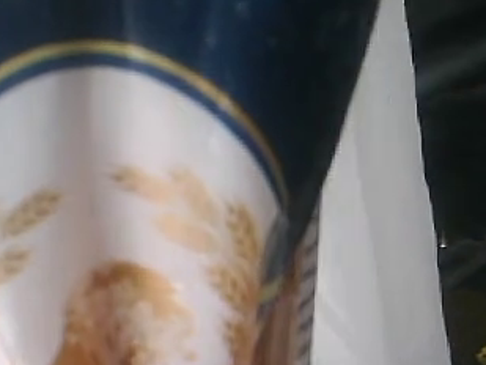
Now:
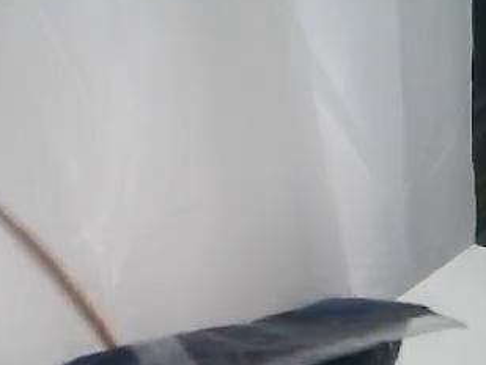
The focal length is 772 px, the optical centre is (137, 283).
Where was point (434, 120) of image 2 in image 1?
[407, 306]
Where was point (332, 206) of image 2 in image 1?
out of view
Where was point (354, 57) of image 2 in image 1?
[331, 261]
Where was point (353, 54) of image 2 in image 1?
[329, 259]
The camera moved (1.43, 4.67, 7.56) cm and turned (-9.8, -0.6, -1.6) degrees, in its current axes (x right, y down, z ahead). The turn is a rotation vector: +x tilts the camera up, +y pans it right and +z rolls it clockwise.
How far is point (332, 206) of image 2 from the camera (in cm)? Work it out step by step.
Match in image 1: out of view, so can't triangulate
Depth by eye ≈ 69.7 cm
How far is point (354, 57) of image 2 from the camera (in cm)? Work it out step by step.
Match in image 1: (331, 261)
Lens distortion: small
Corrected for the turn = (331, 261) rotated by (9.8, 0.6, 1.6) degrees = (346, 132)
Parallax in y = 132 - 57 = 75 px
Pixels from centre = 132 - 283 = -151 px
Depth = (focal length · move down - pixels from centre · move ahead) / parallax = (772 · 4.67 - (-151) · 7.56) / 75 = (3605.24 - (-1141.56)) / 75 = 4746.8 / 75 = 63.3 cm
